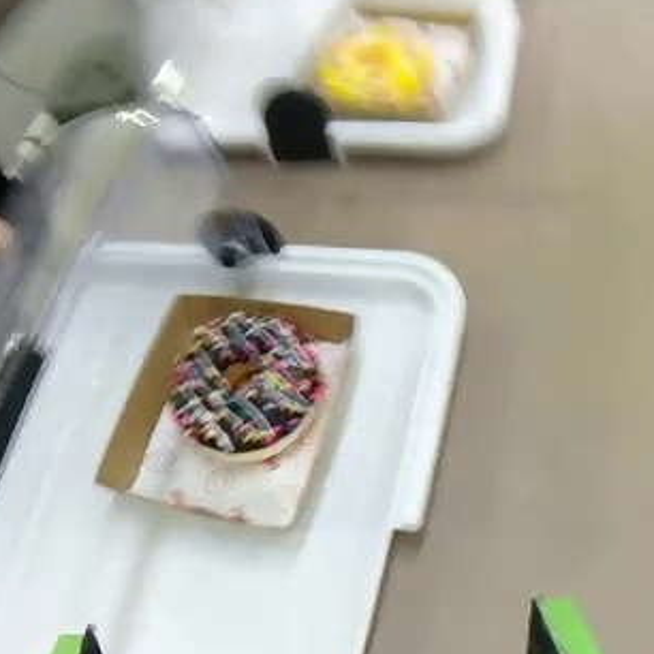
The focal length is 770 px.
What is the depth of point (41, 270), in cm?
34.0
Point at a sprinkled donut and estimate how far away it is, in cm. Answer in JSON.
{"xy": [257, 415], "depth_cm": 44.7}
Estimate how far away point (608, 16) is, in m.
0.601
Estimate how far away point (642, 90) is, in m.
0.547
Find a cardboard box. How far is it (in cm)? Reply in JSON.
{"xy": [328, 325], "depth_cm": 48.1}
